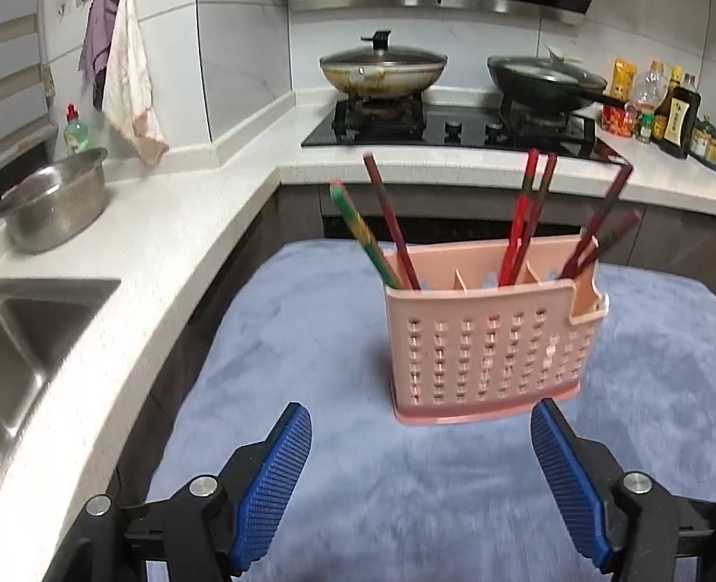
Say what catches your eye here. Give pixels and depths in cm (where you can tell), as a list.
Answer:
- steel bowl (55,201)
- green dish soap bottle (74,130)
- hob (451,130): 81.0 cm
- black pan (544,78): 74.7 cm
- pink utensil holder (486,356): 29.2 cm
- lidded wok (383,69): 78.2 cm

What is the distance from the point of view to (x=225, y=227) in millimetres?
560

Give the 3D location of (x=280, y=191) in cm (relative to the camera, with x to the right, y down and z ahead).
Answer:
(-16.4, -20.3, 79.2)

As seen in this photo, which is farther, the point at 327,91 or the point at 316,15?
the point at 327,91

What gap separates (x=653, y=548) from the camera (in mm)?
44

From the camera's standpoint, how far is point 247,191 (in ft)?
2.157

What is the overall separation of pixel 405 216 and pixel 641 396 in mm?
582

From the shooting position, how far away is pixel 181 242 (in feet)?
1.764

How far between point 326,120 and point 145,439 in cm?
87.3

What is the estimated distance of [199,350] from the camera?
1.616 ft

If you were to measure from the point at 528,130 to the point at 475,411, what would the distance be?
810 mm

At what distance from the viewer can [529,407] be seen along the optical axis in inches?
13.10

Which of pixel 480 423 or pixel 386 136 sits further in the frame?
pixel 386 136

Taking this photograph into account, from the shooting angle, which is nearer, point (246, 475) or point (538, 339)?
point (246, 475)

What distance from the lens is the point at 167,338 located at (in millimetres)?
416

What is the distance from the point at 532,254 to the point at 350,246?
12.80 inches

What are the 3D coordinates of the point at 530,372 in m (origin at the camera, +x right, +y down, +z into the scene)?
(0.145, 0.069, 0.307)

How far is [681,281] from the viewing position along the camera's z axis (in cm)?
46.5
